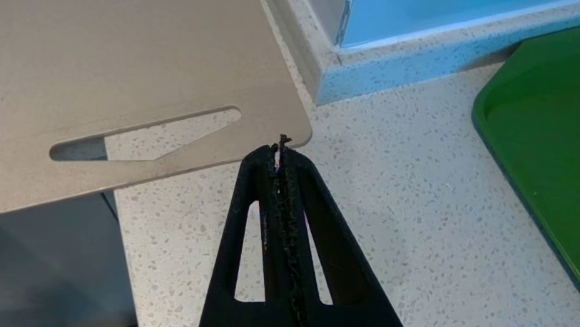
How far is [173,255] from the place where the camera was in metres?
0.304

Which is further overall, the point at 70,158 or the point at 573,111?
the point at 573,111

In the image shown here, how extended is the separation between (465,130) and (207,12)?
0.241 m

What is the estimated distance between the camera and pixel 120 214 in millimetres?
316

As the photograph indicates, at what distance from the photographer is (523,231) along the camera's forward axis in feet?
1.153

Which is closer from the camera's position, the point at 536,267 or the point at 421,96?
the point at 536,267

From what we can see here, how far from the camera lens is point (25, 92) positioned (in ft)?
1.154

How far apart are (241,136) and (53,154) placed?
145 mm

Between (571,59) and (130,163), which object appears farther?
(571,59)

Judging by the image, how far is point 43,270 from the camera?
0.556 metres

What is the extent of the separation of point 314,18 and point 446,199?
169mm

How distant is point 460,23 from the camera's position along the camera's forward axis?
37.8 cm

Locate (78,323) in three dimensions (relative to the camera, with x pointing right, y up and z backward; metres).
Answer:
(-0.411, -0.312, -0.838)

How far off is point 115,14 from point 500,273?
14.64 inches

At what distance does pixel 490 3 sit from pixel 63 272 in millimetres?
567

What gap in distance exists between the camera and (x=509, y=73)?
392 millimetres

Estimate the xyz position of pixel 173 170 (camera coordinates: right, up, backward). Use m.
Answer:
(-0.088, -0.005, -0.335)

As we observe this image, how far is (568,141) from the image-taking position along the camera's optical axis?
0.396m

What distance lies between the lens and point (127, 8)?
0.405m

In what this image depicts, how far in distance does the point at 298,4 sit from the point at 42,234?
0.354 m

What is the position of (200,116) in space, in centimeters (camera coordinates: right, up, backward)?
(-7.2, 3.8, -36.4)
